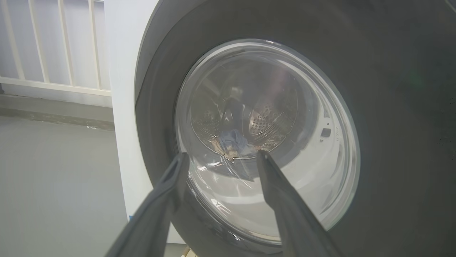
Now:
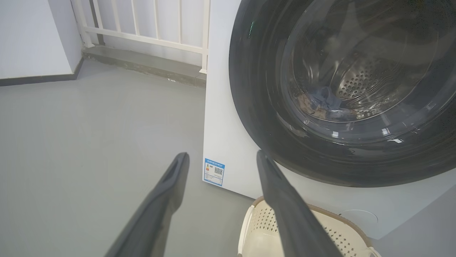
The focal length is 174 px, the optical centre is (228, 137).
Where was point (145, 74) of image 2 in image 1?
[57, 124]
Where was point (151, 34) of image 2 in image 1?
[64, 80]
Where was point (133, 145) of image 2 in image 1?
[41, 213]
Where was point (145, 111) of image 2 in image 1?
[57, 169]
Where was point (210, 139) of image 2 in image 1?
[129, 193]
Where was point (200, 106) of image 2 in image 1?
hidden
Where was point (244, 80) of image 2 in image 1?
[150, 136]
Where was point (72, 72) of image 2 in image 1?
out of view
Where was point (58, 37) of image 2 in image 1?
out of view
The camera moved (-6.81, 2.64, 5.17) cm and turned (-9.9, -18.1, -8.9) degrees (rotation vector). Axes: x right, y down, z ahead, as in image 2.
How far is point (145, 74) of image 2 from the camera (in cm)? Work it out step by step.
In image 1: (57, 124)
Lens distortion: too large to triangulate
Depth by eye ≈ 131.0 cm
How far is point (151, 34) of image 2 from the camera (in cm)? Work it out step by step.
In image 1: (64, 80)
Lens distortion: too large to triangulate
Depth by eye ≈ 120.9 cm
